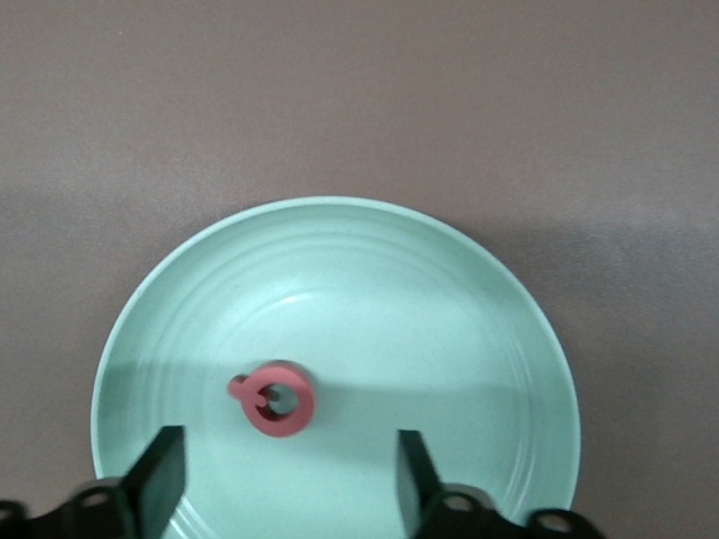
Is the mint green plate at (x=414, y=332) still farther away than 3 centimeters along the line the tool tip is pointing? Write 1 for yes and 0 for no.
1

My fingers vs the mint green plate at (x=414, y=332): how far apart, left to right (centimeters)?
Just about 5.1 centimeters right.

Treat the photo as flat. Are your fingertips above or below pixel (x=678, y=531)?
In the photo, the fingertips are above pixel (x=678, y=531).

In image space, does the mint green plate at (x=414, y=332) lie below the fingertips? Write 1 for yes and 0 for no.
0.

